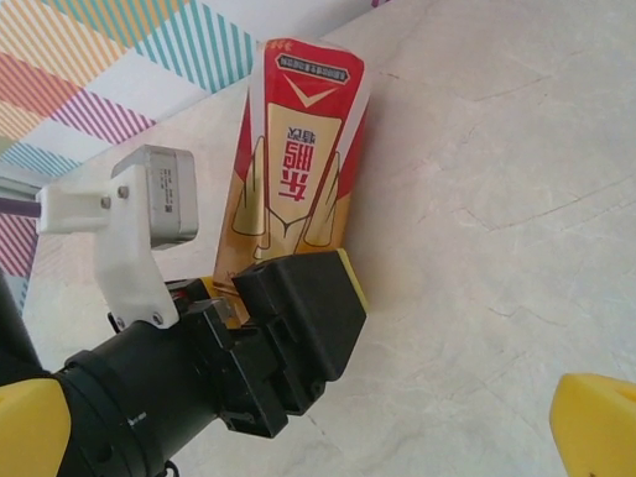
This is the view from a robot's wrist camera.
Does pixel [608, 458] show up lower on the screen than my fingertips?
Yes.
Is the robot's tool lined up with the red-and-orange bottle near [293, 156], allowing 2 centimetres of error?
Yes.
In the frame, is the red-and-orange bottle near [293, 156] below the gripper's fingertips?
No.
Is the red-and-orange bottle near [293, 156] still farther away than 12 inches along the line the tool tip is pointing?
No.
